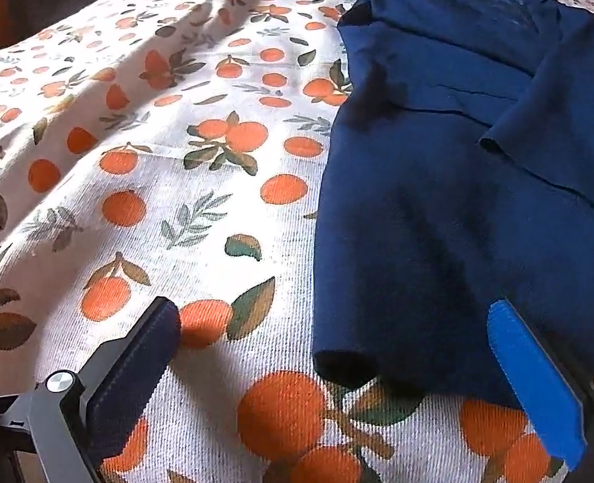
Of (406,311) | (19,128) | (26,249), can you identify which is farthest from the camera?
(19,128)

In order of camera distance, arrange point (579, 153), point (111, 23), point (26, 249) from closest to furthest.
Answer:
1. point (26, 249)
2. point (579, 153)
3. point (111, 23)

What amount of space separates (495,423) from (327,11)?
415mm

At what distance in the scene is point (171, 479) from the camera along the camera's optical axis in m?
0.09

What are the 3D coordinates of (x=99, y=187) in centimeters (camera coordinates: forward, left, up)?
(16.8, 9.7, 2.3)

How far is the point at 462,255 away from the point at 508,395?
0.05 m

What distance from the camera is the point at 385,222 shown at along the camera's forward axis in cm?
12.4

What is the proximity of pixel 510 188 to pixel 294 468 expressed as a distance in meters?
0.15

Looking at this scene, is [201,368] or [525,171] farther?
[525,171]

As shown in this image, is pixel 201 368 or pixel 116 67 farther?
pixel 116 67

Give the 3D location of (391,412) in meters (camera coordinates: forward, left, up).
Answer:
(0.102, -0.026, -0.051)

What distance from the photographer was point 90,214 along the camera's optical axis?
0.513 ft

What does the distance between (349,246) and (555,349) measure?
0.214 feet

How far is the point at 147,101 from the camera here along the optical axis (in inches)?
9.79

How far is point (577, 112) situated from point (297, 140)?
20.7 centimetres

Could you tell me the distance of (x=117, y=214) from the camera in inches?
6.42

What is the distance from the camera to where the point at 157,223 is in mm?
165

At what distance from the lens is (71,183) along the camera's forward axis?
166 mm

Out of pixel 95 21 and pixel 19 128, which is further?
pixel 95 21

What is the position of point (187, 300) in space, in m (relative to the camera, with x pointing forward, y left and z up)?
(0.133, 0.039, -0.022)

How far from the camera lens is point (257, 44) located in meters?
0.31

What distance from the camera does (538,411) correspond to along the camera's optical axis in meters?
0.07

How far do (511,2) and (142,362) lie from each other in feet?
2.14
